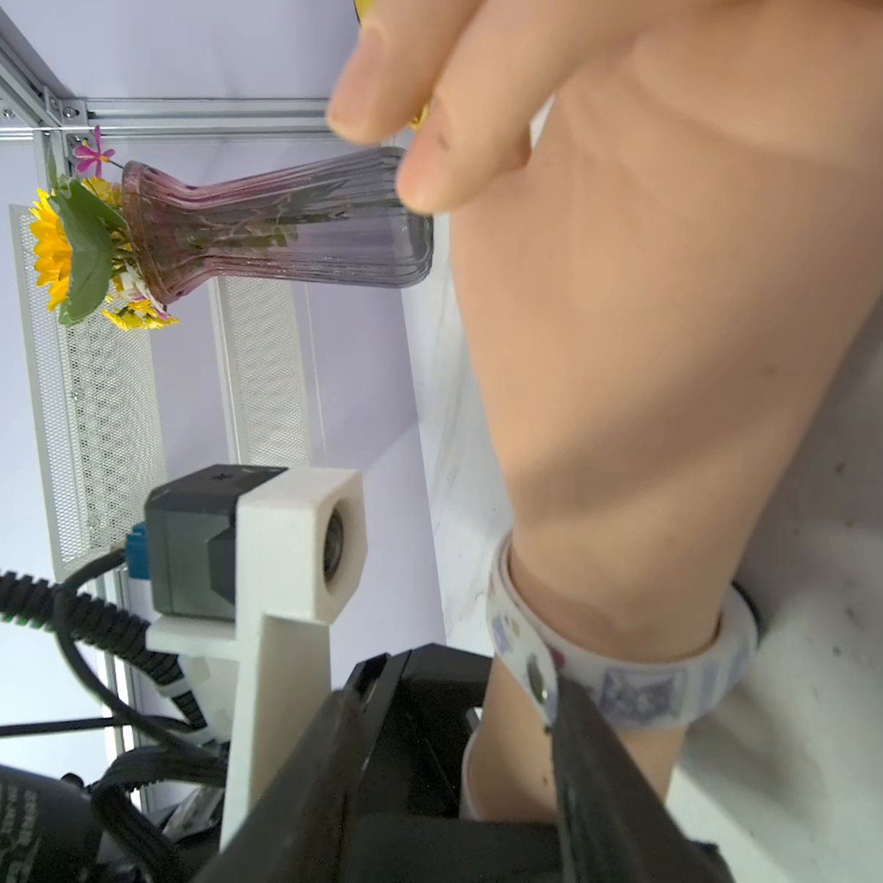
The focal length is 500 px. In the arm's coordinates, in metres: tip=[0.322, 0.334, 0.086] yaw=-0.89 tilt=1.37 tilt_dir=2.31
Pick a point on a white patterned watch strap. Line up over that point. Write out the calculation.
White patterned watch strap: pixel (646, 697)
Going straight down, the gripper lands at: (774, 650)
Gap right in the picture ≈ 0.009 m (as if seen from straight overhead; perspective puts the point's pixel left of the landing spot)
Gap up in the picture ≈ 0.008 m (as if seen from straight overhead; perspective puts the point's pixel below the landing spot)
Picture right, in the arm's axes = (cos(yaw), sin(yaw)) = (cos(-0.89), sin(-0.89)) = (0.629, -0.777)
Picture up, in the arm's axes = (-sin(yaw), cos(yaw)) = (0.777, 0.629)
Move = gap right · picture right + gap up · picture up = 0.009 · (0.629, -0.777) + 0.008 · (0.777, 0.629) = (0.012, -0.002) m
Goal = tip + move = (0.322, 0.334) + (0.012, -0.002) = (0.334, 0.332) m
Length of the move = √(0.012² + (-0.002)²) = 0.012 m
Lined up to begin with (within 0.02 m)? 0.012 < 0.02, so yes
